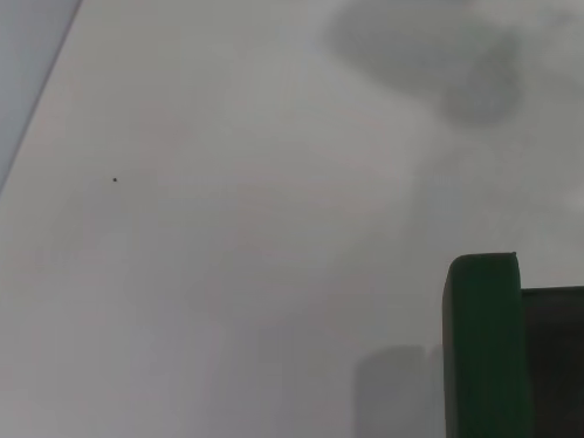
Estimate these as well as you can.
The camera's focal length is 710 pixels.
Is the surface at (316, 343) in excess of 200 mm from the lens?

Yes

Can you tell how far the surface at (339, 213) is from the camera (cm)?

Approximately 34.4 cm

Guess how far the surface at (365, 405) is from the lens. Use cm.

Approximately 31.3 cm

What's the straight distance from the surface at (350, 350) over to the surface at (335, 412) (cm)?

Approximately 2.8 cm

